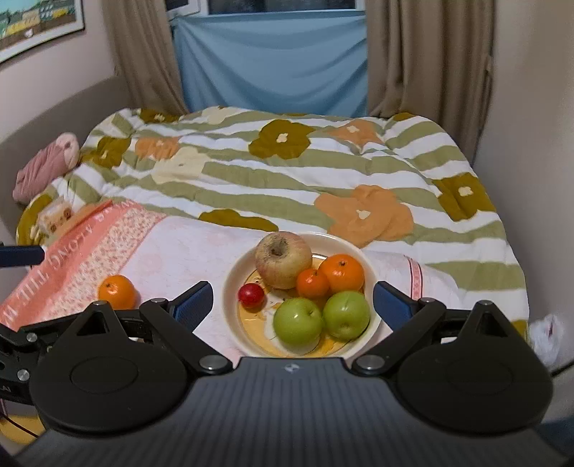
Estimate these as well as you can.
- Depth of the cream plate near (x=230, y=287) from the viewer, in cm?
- about 32.9 cm
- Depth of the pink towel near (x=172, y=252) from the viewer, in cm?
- about 41.3 cm
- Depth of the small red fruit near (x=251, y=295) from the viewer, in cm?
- about 31.3 cm
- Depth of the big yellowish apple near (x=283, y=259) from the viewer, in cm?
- about 31.0 cm
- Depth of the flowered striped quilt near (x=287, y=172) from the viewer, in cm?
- about 88.0 cm
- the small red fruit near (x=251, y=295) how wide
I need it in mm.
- about 32 mm
